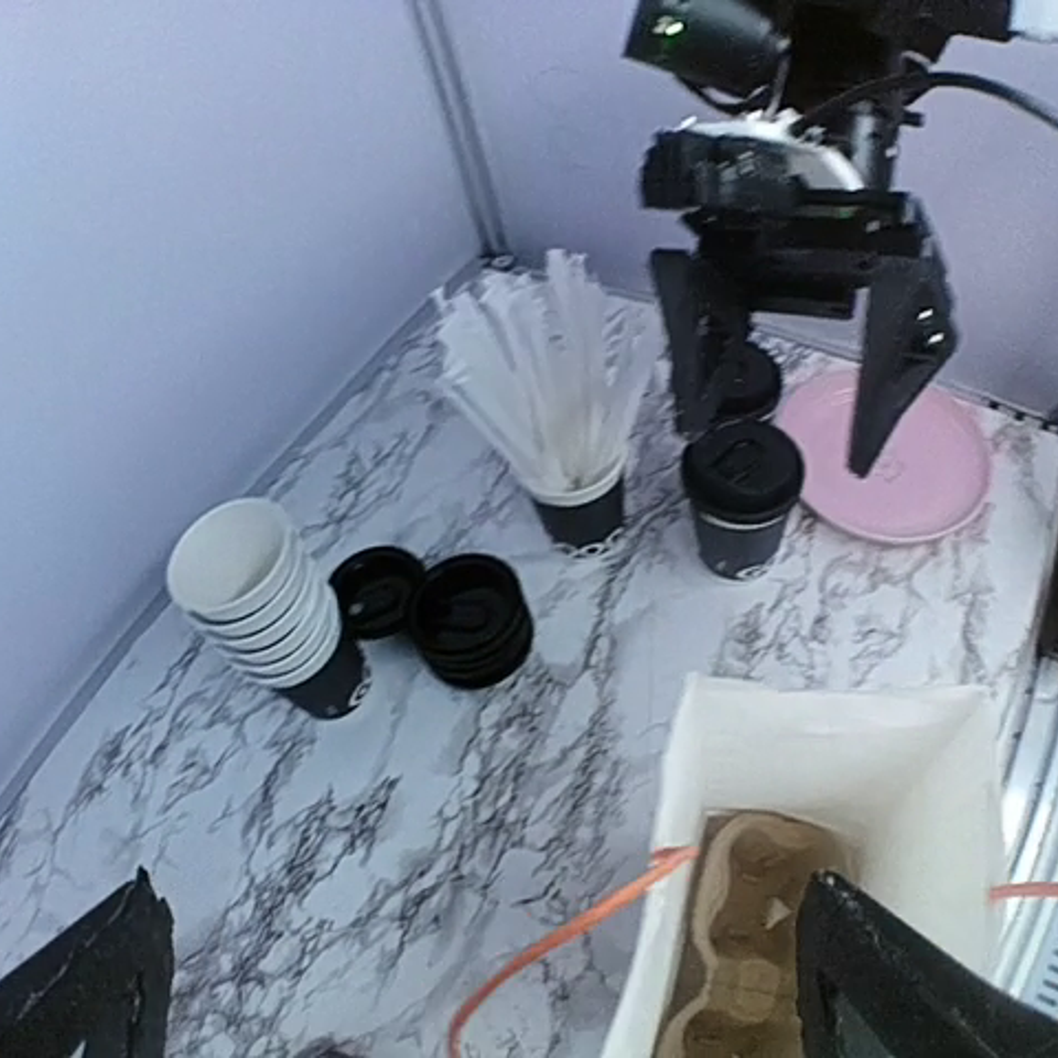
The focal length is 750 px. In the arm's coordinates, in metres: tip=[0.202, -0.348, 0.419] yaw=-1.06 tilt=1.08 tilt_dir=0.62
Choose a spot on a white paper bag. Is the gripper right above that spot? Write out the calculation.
White paper bag: at (893, 772)
Going straight down, the gripper lands at: (619, 995)
Error right in the image: about 0.141 m
Error up in the image: about 0.074 m
Image right, in the arm's axes = (cos(yaw), sin(yaw)) = (cos(-1.06), sin(-1.06)) = (0.489, -0.872)
Image up, in the arm's axes = (-sin(yaw), cos(yaw)) = (0.872, 0.489)
Move = error right * image right + error up * image up = 0.141 * (0.489, -0.872) + 0.074 * (0.872, 0.489) = (0.133, -0.087) m
Target = tip + move = (0.202, -0.348) + (0.133, -0.087) = (0.335, -0.435) m
Length of the move = sqrt(0.133^2 + (-0.087)^2) = 0.159 m
Lined up (within 0.02 m)? 0.159 >= 0.02, so no
